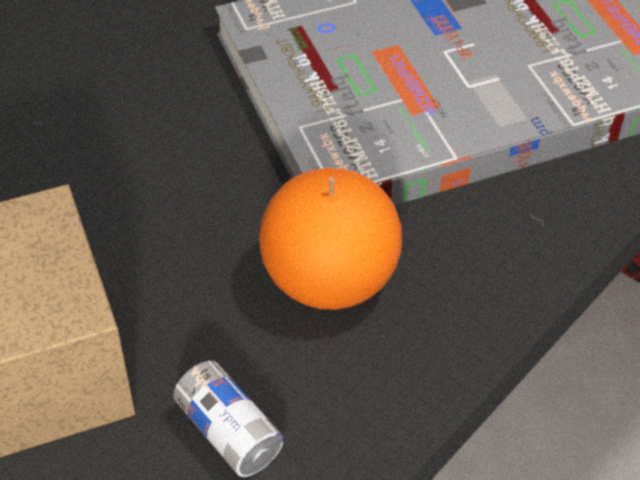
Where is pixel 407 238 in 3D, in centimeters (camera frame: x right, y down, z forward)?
(4.6, -0.1, 63.9)

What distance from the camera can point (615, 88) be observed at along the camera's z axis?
68.4 cm

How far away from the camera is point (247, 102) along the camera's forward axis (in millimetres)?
705

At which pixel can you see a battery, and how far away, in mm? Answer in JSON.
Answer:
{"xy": [228, 418], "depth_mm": 536}

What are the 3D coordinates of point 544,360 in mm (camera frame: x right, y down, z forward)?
(252, 135, 1354)

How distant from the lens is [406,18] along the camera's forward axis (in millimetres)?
723

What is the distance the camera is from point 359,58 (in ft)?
2.295

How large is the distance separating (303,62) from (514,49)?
0.406ft

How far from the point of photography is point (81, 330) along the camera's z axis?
512 millimetres

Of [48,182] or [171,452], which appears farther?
[48,182]

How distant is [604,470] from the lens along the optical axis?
1.264m

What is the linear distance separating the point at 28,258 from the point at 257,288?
12.6 centimetres

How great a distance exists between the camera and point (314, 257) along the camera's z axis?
563 millimetres

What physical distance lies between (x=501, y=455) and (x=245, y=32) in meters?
0.702

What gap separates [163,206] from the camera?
652mm

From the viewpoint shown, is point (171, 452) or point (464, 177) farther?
point (464, 177)

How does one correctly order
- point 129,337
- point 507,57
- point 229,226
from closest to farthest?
point 129,337, point 229,226, point 507,57

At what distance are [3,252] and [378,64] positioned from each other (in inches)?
10.15
